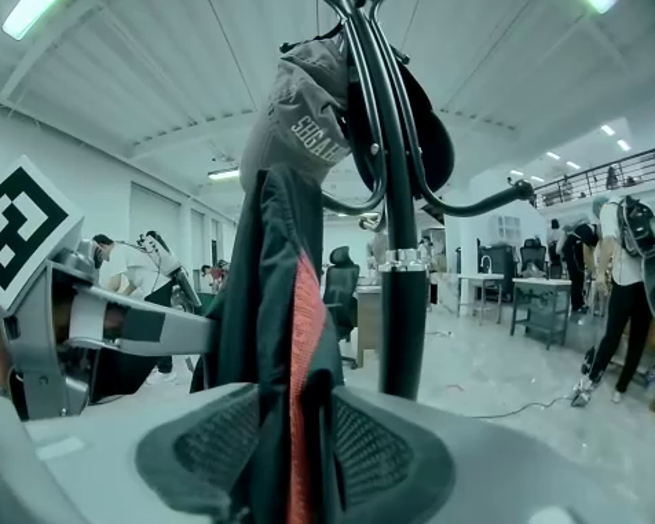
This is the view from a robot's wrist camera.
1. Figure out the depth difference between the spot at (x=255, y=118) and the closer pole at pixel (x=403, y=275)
6.4 feet
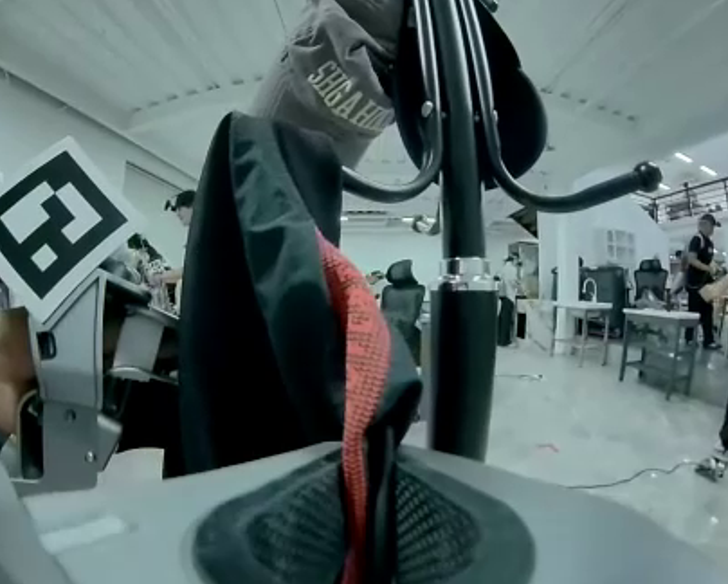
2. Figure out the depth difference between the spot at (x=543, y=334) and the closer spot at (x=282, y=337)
11.9 feet
